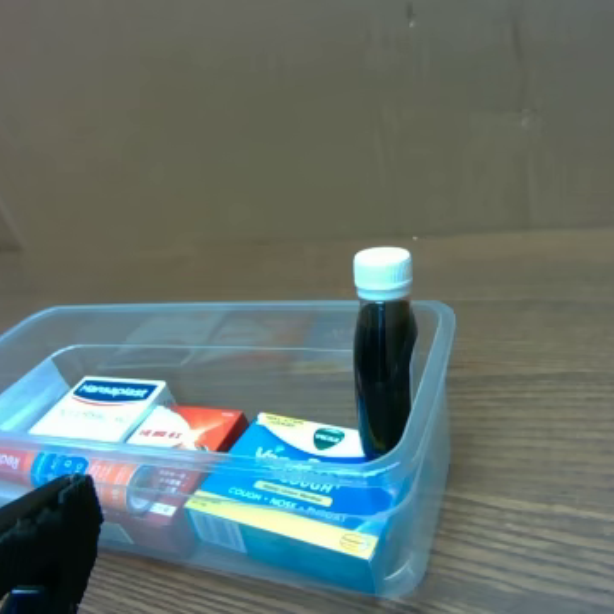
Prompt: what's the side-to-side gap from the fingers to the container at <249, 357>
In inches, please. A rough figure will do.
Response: 3 inches left.

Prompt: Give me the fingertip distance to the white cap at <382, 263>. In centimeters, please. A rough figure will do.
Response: Around 19 centimeters.

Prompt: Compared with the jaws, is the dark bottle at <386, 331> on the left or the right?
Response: Right.

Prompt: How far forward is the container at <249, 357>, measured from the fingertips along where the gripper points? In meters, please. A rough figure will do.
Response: Around 0.26 meters.

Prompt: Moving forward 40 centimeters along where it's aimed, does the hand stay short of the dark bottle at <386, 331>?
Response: No.

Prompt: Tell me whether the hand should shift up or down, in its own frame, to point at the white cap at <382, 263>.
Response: Down.

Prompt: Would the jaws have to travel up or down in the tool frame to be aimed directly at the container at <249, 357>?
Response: Down.

